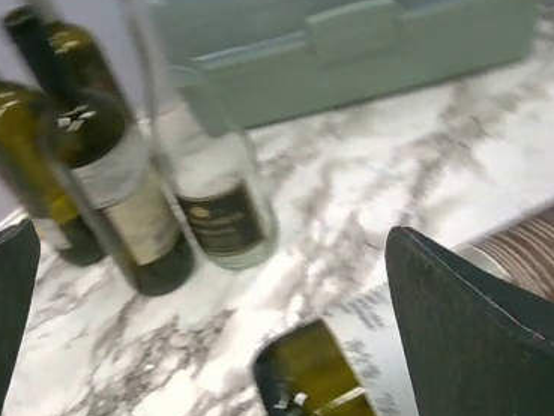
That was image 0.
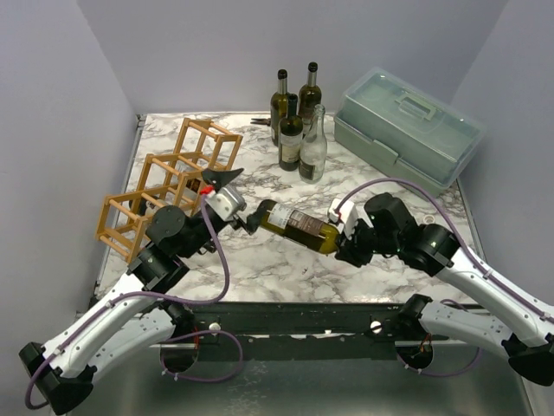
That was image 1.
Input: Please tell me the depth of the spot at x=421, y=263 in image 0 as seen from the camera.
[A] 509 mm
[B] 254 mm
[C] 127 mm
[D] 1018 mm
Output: C
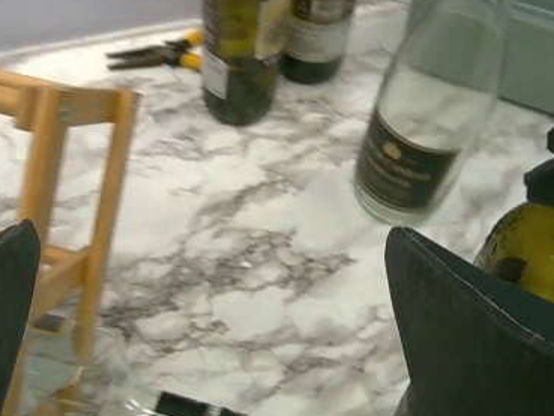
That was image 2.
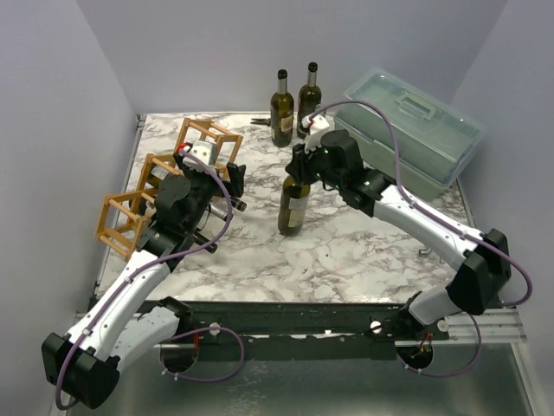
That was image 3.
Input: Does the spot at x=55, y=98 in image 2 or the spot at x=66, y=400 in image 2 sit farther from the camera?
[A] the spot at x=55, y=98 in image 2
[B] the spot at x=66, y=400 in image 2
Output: B
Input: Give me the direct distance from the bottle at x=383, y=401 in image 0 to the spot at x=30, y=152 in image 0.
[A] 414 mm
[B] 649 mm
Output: A
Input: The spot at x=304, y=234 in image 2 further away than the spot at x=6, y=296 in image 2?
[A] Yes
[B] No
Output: A
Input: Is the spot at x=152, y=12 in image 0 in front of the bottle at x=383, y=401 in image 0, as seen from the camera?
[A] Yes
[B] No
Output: B
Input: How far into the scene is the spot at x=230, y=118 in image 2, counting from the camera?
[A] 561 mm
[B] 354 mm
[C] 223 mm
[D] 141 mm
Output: A
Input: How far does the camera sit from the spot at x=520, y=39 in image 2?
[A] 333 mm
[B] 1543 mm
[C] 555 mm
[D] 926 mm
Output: C
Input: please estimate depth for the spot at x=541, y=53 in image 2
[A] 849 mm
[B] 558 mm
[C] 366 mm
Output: B
